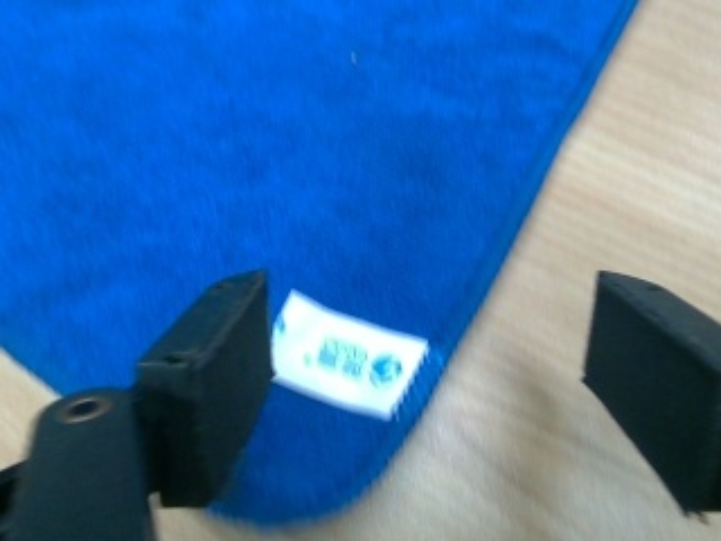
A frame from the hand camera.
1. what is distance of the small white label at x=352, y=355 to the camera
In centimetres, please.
about 12.3 cm
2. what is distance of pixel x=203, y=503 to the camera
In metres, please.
about 0.069 m
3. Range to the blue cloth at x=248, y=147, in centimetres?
about 15.2 cm
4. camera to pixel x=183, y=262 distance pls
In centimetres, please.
about 13.5 cm
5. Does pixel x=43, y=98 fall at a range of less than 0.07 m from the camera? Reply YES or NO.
NO
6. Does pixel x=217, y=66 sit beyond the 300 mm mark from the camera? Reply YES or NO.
NO
